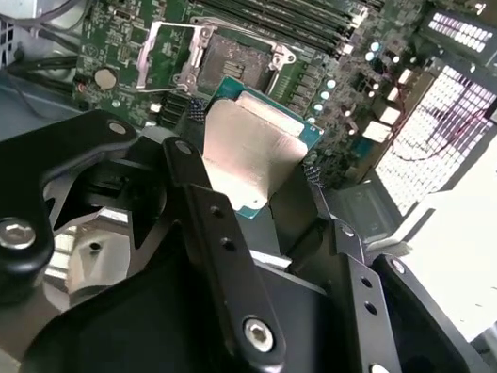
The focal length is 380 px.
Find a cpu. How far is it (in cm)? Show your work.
Position in the image: (248, 157)
Edge pixels: (204, 125), (287, 176)
Span in the image = √((287 - 204)² + (176 - 125)²) = 97 px
Real span ≈ 4.0 cm
Depth = focal length · real span / span in the image = 380 · 4.0 / 97 = 15.7 cm
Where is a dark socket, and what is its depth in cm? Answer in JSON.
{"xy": [233, 63], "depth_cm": 35.1}
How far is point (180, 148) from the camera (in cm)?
11.0
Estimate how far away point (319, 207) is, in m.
0.13
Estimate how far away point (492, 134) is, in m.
0.23
